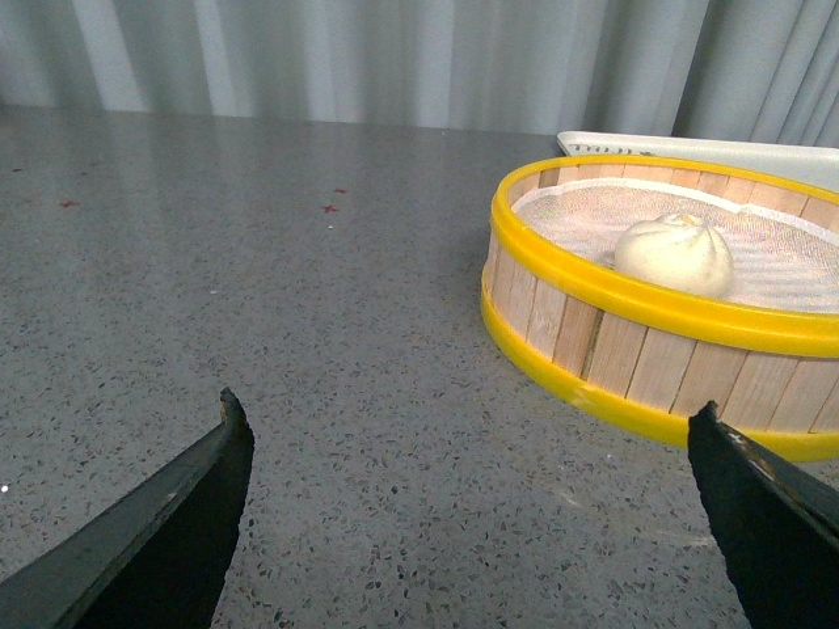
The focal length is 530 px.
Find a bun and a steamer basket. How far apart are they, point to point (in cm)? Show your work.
Bun: pixel (674, 254), depth ≈ 25.3 cm
Steamer basket: pixel (616, 347), depth ≈ 21.1 cm
Offset in the image plane ≈ 6.2 cm
Depth offset = 25.3 − 21.1 = 4.2 cm
Total distance = √(offset in the image plane² + depth offset²) = √(6.2² + 4.2²) = 7.5 cm
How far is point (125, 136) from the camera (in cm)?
61.0
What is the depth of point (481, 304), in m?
0.29
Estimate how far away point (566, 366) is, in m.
0.23
